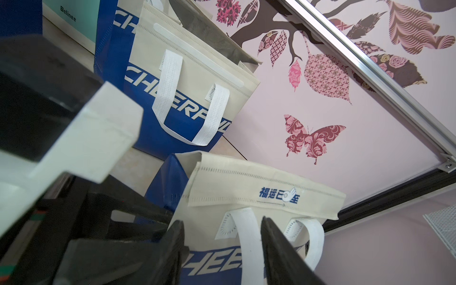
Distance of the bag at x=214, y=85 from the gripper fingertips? approximately 22 centimetres
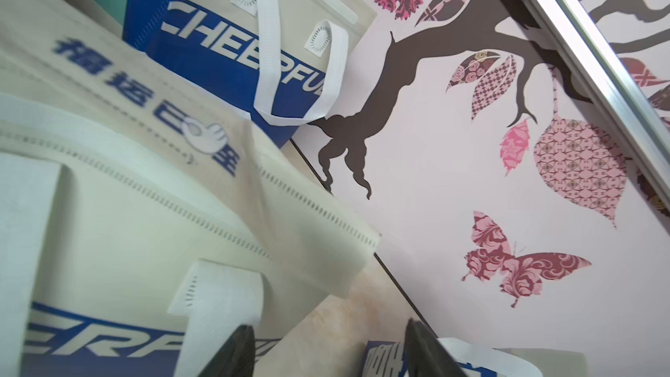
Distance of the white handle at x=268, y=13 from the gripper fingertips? approximately 25 centimetres
